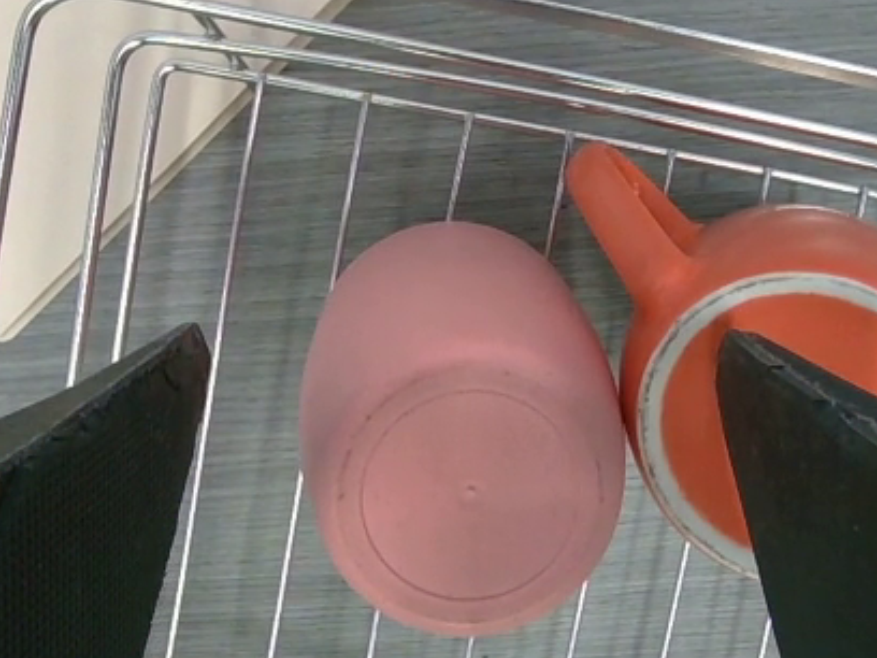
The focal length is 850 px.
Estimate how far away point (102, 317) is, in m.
0.278
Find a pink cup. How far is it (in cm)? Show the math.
Location: (461, 416)
Edges: (302, 428), (622, 428)
Size in the image = 622 − 302 = 320 px
Physical size ≈ 5.8 cm
Distance = focal length × physical size / size in the image = 850 × 5.8 / 320 = 15.4 cm
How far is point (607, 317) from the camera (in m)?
0.277
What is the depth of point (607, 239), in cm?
17.9
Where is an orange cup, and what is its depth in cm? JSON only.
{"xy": [815, 280], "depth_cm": 14.5}
